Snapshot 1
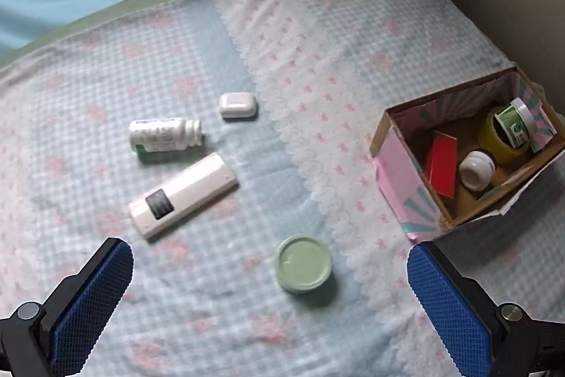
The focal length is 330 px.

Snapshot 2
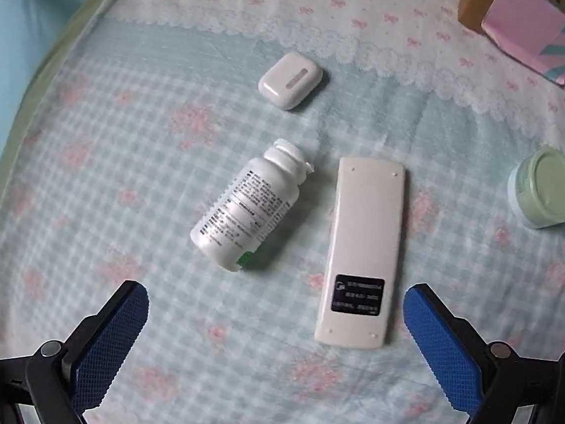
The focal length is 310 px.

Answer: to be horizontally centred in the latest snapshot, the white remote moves left.
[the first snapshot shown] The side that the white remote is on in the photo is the left.
